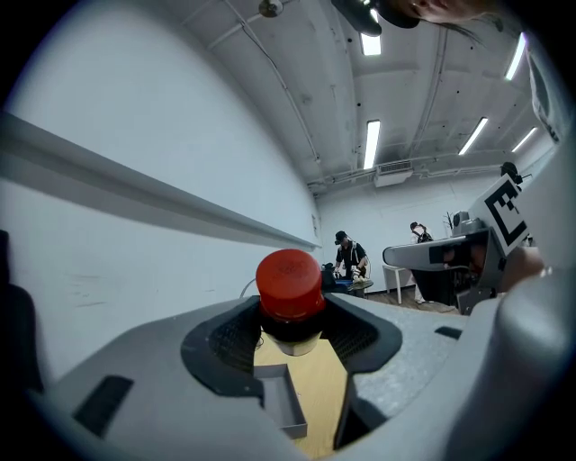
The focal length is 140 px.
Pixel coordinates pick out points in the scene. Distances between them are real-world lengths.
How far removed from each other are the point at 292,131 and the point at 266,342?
2639 millimetres

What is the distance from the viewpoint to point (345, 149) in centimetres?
267.9

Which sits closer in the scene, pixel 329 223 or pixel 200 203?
pixel 200 203

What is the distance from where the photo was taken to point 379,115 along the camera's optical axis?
187.8 centimetres

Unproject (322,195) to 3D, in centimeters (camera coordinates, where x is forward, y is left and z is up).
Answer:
(428.9, -107.8, 107.6)

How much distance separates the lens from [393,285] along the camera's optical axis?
10.036ft

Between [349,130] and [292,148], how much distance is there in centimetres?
114.6

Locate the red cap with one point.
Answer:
(291,284)

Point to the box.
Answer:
(281, 402)

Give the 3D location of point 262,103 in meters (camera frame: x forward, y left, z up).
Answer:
(1.460, 0.372, 1.716)

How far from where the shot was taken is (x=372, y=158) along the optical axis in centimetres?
223.9

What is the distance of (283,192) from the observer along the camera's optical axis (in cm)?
186.2

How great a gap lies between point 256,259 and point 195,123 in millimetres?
1181

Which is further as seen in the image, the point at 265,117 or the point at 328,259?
the point at 328,259

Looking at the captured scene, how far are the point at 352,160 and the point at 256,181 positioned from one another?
8.647 feet

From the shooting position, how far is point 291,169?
245.3cm

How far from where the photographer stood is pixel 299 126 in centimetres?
191.1

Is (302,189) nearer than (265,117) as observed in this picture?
No

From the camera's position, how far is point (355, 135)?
2.103 meters
